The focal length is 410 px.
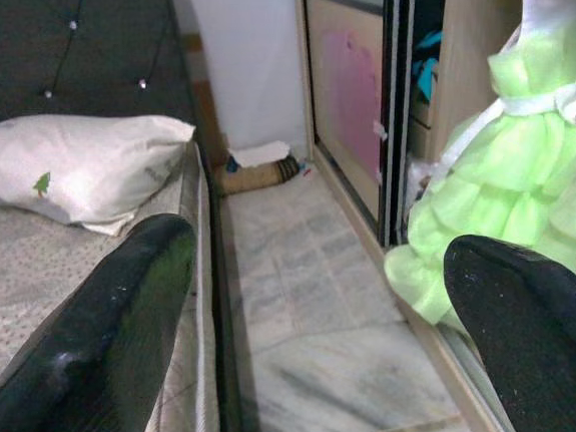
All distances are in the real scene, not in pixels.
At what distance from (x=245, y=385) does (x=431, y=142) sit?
0.738 metres

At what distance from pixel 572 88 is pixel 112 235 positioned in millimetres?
833

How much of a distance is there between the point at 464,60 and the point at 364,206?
54.0 centimetres

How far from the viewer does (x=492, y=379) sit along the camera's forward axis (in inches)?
3.29

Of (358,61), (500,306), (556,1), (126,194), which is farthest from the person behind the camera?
(358,61)

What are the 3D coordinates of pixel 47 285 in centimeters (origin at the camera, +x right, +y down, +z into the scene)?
(-41.0, 11.8, 70.6)

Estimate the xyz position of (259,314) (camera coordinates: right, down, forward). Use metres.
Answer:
(-0.075, 0.264, 1.105)

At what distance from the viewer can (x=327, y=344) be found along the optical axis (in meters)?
0.996

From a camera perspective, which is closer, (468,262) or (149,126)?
(468,262)

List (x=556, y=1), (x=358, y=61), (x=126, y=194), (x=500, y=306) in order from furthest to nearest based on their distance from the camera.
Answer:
(x=358, y=61)
(x=126, y=194)
(x=556, y=1)
(x=500, y=306)

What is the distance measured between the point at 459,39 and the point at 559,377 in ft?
3.142

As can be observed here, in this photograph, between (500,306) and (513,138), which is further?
(513,138)

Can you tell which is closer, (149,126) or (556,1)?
(556,1)

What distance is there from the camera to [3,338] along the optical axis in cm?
61.2

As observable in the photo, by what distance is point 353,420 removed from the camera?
0.843 meters

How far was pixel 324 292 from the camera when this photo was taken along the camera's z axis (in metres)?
1.139

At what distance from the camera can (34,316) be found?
2.115 feet

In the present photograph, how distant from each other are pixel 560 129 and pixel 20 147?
3.432ft

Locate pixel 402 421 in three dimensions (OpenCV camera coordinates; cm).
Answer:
(23.5, 42.2, 83.0)

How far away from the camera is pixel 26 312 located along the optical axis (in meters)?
0.654

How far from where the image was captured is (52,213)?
85.1cm

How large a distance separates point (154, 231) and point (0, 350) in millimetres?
660

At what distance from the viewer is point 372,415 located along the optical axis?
847 mm
